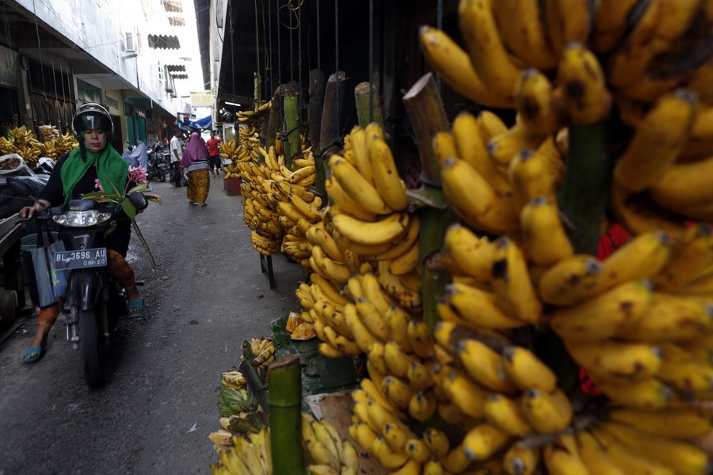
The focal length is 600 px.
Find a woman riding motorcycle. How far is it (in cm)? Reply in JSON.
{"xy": [79, 182], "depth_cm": 330.2}
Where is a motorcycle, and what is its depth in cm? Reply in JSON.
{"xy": [86, 274], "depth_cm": 302.5}
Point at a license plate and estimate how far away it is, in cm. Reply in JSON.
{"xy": [81, 258], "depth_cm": 302.1}
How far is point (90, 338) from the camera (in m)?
2.92
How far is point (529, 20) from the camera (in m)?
1.10
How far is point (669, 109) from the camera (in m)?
0.98
